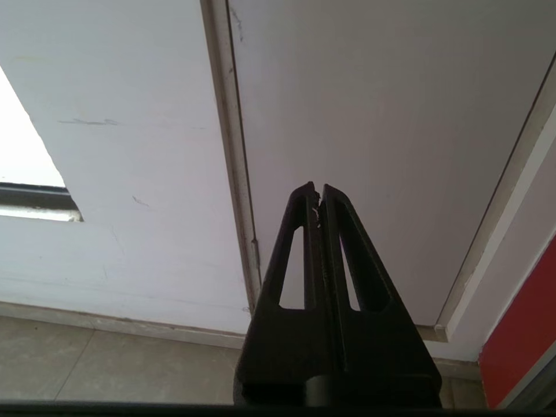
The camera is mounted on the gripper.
Question: ok so the pale grey panel at column 376, row 115 and pixel column 22, row 296, which one is further away from the camera in this shot
Answer: pixel column 22, row 296

Question: How much further from the lens than pixel column 350, row 96 is pixel column 475, row 312 in m? Roughly is fine.
Answer: 0.26 meters

Question: Camera distance of pixel column 528, row 24 in m? Roughly is fine.
Answer: 0.52 meters

Question: what is distance of pixel column 103, row 87 to the camera
(Unit: m) Roughly is fine.
Answer: 0.67 meters

Question: How far is pixel column 103, row 87 to the pale grey panel at column 376, row 115 in m? Roughly is fine.
Answer: 0.48 meters

Question: What's the z-distance of pixel column 485, row 105 from the camera in m? Roughly is fine.
Answer: 0.61 meters

Question: distance from pixel column 332, row 171 to pixel column 22, row 296 in m? Roughly is fine.
Answer: 1.11 meters

Question: Where along the depth axis is pixel column 332, row 171, counting from the camera in m? Roughly is fine.
Answer: 0.74 meters

